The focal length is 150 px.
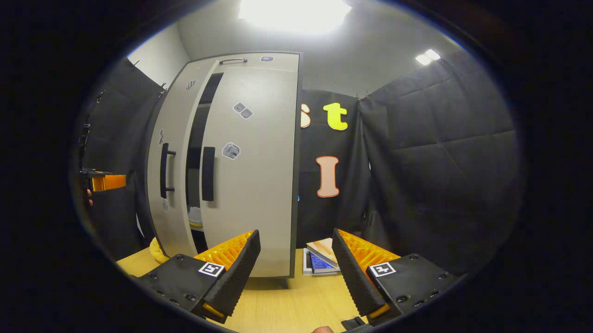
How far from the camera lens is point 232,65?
385mm

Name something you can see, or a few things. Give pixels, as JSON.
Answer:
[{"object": "wooden tabletop", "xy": [282, 305]}]

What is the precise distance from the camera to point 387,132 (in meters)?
0.792

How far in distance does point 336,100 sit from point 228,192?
1.157 meters

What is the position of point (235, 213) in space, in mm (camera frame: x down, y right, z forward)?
(115, -147, 308)

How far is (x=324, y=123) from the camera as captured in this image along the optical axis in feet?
3.402

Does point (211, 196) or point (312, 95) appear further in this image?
point (312, 95)

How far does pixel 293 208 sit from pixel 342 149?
805 mm

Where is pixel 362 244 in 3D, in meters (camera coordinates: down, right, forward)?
(0.074, 0.056, 0.105)

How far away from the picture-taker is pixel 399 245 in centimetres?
62.6

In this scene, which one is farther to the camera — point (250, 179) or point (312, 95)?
point (312, 95)

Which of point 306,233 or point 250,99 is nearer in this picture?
point 250,99

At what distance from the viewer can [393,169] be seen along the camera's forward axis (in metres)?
0.760

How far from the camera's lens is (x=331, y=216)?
1.011m

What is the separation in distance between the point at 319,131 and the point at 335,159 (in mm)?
259

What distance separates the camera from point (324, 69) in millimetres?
1057

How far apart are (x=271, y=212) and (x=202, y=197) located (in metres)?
0.174

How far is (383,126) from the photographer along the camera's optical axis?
82.4 centimetres
